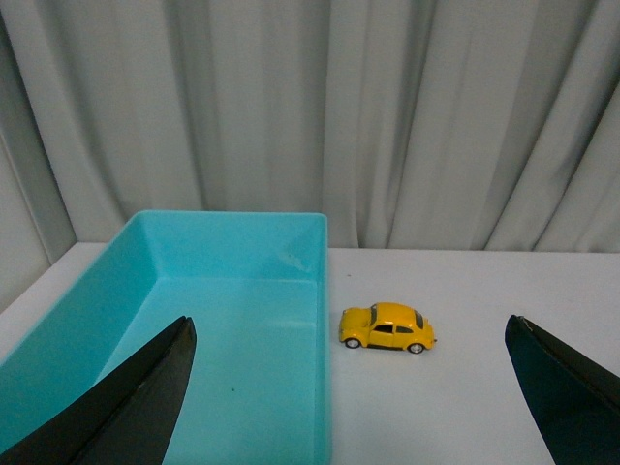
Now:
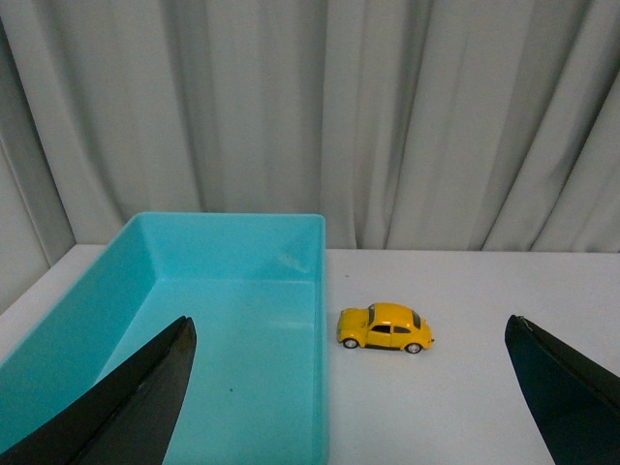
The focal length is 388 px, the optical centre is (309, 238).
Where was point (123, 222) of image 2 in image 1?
[124, 220]
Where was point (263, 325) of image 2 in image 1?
[265, 324]
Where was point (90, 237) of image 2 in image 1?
[91, 235]
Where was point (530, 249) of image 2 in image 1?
[533, 249]
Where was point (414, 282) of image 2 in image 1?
[416, 282]
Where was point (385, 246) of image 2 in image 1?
[387, 245]
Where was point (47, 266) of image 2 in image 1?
[48, 265]
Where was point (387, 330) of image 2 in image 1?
[390, 330]
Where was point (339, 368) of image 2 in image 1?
[341, 368]
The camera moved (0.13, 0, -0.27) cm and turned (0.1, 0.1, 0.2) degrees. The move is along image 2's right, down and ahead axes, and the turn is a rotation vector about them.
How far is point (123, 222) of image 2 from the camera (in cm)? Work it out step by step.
Match in image 1: (124, 220)
Lens distortion: small
With the camera's turn undone = (124, 220) rotated by (-0.1, -0.1, -0.2) degrees = (123, 221)
Shift in y = 221 - 222 = -1 px, too small to triangulate
Depth by eye ≈ 56.3 cm
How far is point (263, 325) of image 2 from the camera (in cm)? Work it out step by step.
Match in image 1: (265, 324)
Lens distortion: small
With the camera's turn undone = (265, 324) rotated by (-0.1, -0.1, -0.2) degrees = (265, 325)
Shift in x = 265 - 263 = 2 px, too small to triangulate
Depth by eye ≈ 44.3 cm
